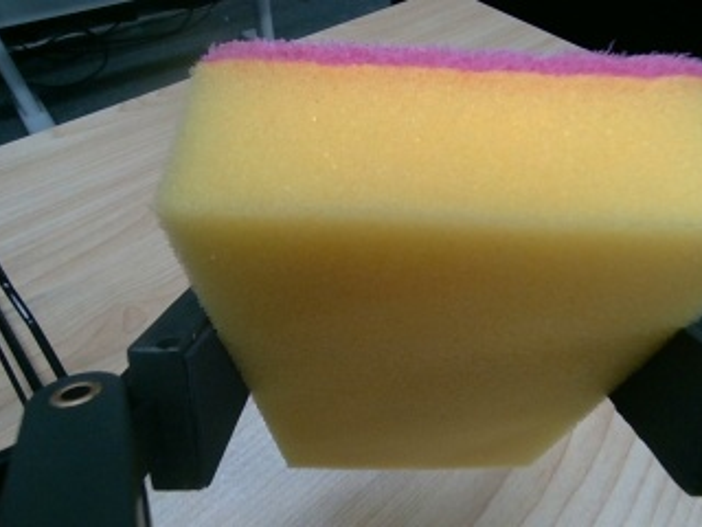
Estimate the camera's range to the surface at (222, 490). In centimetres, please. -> Approx. 18.6 cm.
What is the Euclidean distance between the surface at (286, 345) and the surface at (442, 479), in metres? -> Approx. 0.148 m.
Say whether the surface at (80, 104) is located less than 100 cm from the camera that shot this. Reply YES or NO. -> NO.
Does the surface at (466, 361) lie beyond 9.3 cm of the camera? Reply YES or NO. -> NO.
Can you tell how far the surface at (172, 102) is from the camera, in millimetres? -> Approx. 349 mm.
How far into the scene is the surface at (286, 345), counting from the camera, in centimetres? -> Approx. 6.7 cm.
